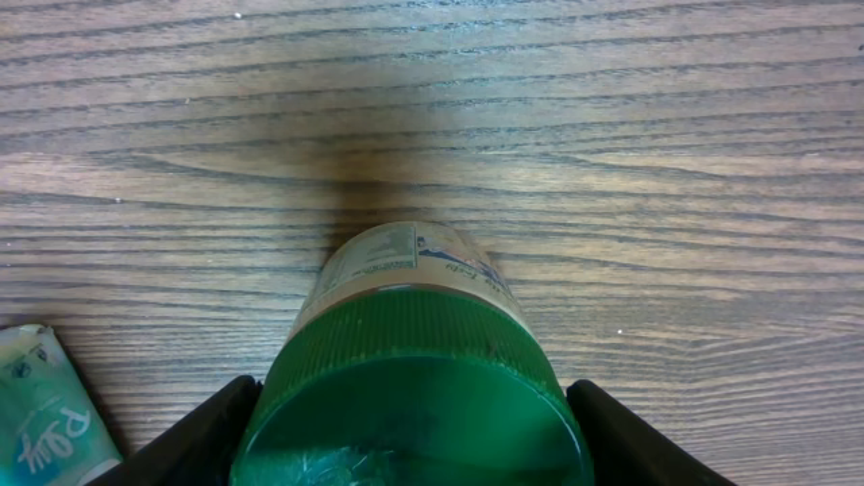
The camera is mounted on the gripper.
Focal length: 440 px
[request] Identify whether the small teal packet is left or right of the gripper in the image.
(a) left (b) right
[reply] (a) left
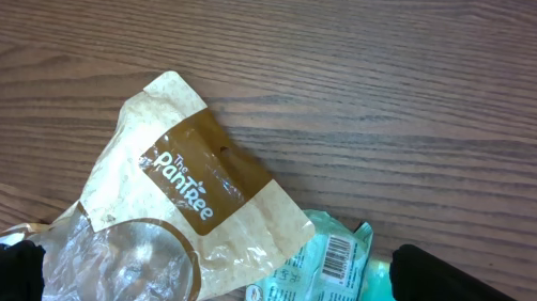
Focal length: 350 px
[request] Identify whether the teal packet located at <304, 297> is left or right of the gripper in the image.
(a) right (b) left
[reply] (a) right
